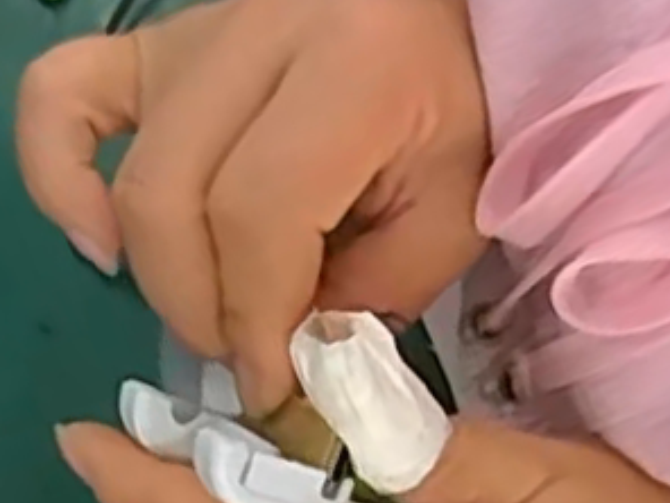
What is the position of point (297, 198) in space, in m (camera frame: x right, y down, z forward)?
(-0.007, -0.009, 0.233)

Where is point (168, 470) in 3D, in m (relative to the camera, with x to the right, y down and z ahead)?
(-0.032, 0.042, 0.245)

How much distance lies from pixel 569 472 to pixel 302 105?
85 millimetres

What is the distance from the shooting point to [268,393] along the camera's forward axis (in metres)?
0.25

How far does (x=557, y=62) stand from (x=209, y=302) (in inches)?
3.12

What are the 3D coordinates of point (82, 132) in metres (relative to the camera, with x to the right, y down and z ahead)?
(-0.050, -0.024, 0.259)

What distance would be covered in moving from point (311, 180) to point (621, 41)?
59mm

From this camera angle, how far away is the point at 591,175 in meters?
0.24

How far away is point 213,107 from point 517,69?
0.06m

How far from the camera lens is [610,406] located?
26.0 centimetres

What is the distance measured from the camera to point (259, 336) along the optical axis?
0.786 ft

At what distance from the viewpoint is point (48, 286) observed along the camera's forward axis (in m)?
0.55

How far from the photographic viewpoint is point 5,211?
21.61 inches

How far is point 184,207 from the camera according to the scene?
23.8cm

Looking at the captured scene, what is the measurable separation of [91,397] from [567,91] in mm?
337

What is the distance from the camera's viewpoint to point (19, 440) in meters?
0.54

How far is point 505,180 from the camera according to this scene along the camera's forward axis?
0.26m
